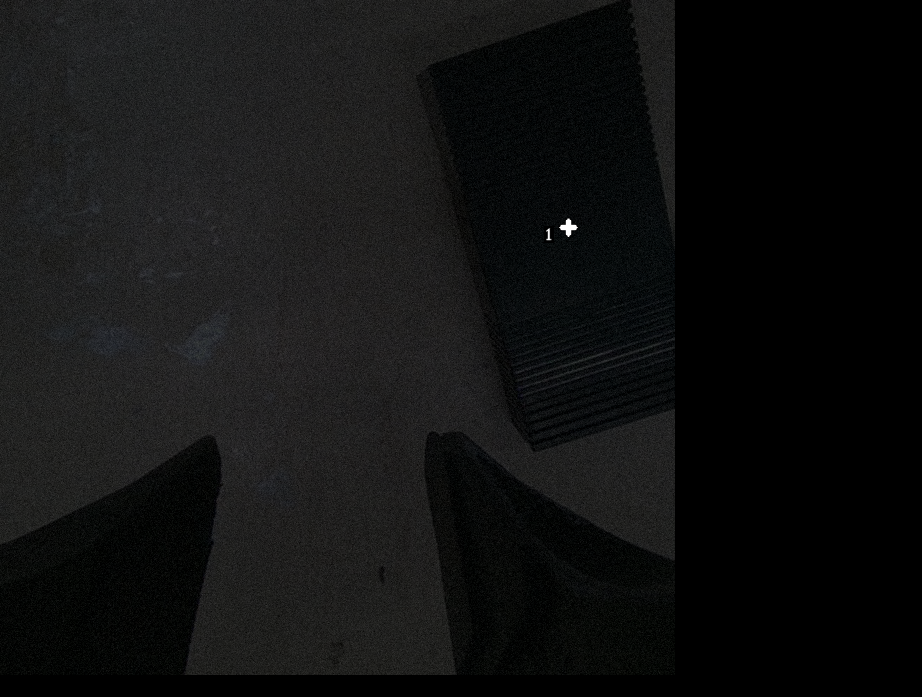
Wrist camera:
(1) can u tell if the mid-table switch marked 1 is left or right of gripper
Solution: right
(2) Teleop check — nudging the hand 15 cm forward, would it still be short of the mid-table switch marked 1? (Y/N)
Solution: N
